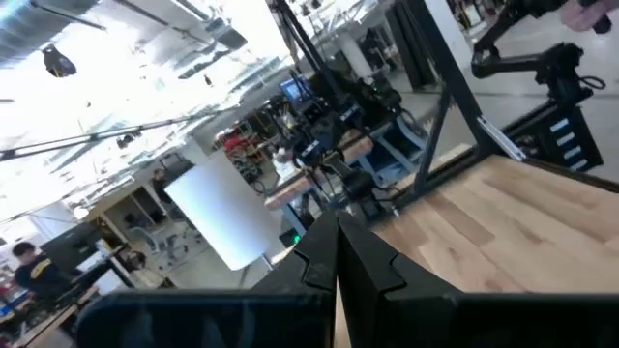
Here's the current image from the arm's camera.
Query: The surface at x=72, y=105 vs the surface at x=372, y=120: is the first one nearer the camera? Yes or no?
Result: No
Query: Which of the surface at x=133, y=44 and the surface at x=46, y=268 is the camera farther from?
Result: The surface at x=133, y=44
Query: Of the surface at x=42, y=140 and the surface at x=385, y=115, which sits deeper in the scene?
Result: The surface at x=42, y=140
